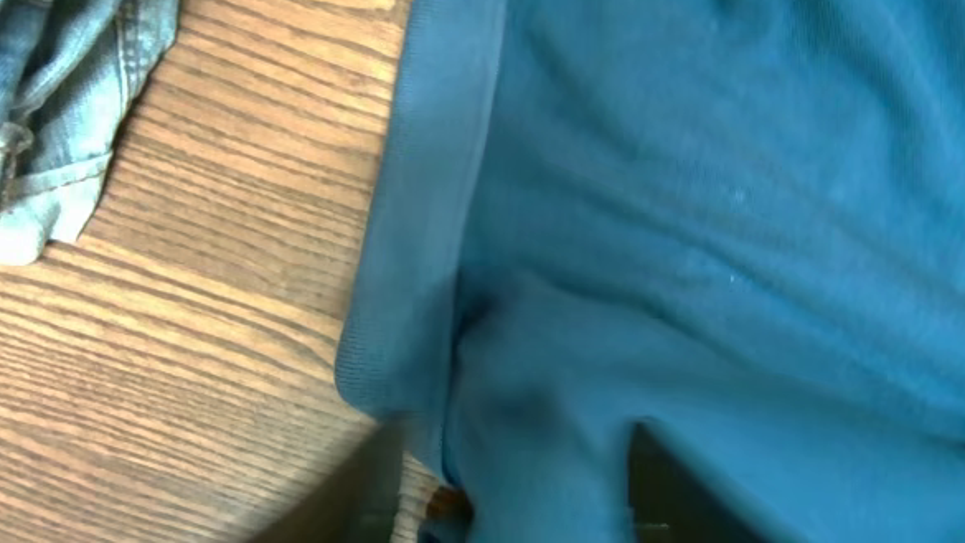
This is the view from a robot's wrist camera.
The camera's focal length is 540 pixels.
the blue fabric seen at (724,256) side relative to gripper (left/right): right
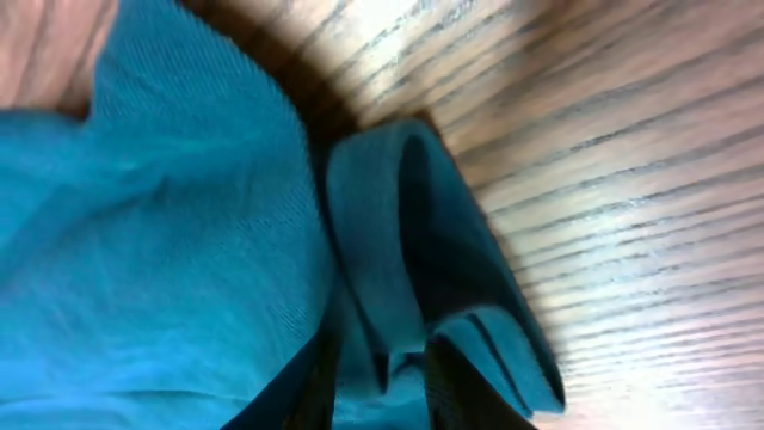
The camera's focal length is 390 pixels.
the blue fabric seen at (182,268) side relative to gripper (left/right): left
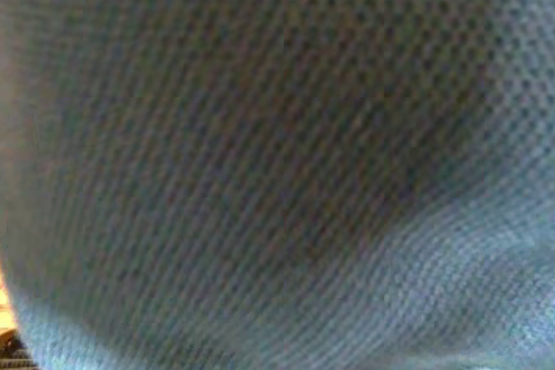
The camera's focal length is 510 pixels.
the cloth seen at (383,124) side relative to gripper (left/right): right
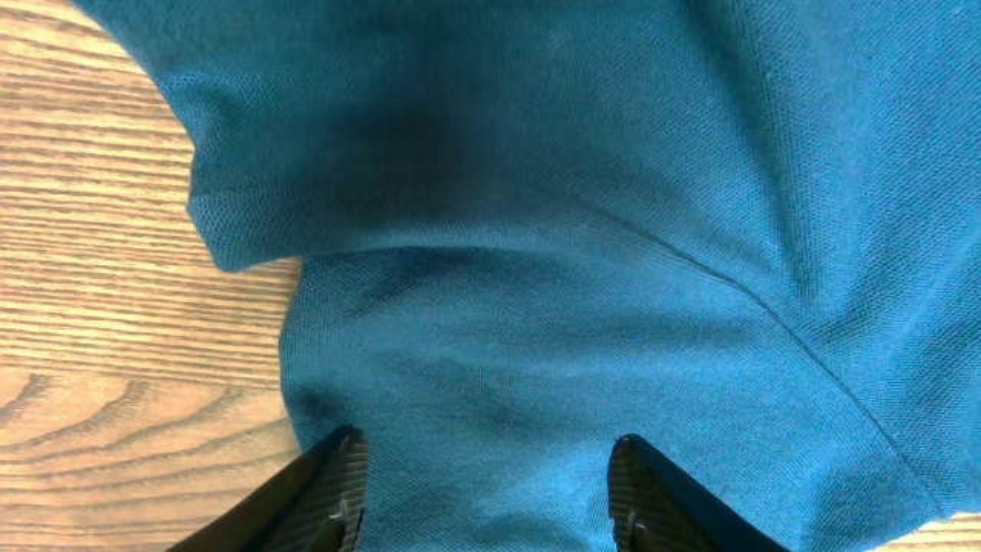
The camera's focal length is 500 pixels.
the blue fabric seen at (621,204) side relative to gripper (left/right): right
